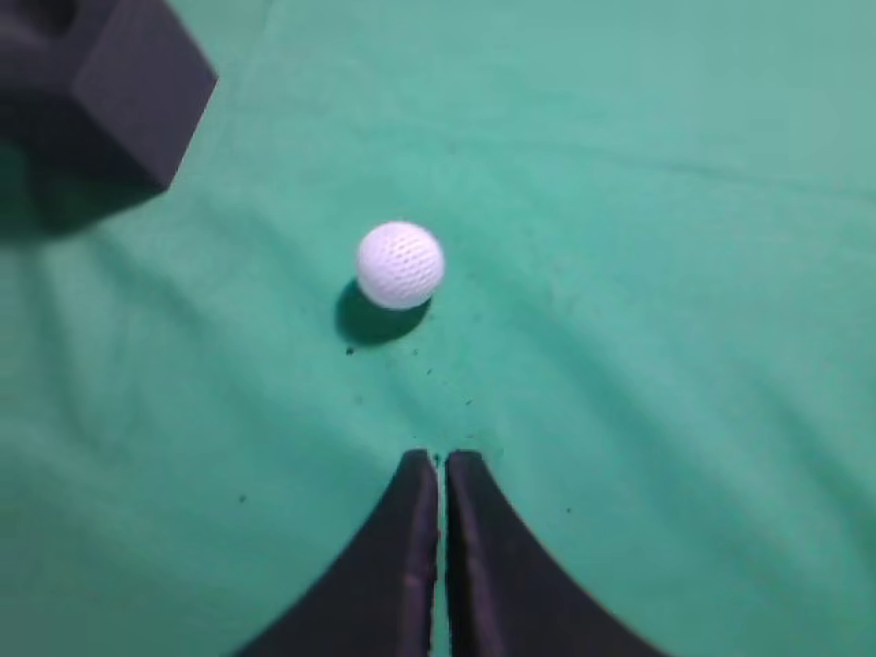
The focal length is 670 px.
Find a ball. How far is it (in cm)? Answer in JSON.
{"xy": [401, 263], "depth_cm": 28.7}
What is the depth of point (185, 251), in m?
0.347
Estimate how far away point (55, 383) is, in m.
0.326
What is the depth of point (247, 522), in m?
0.288
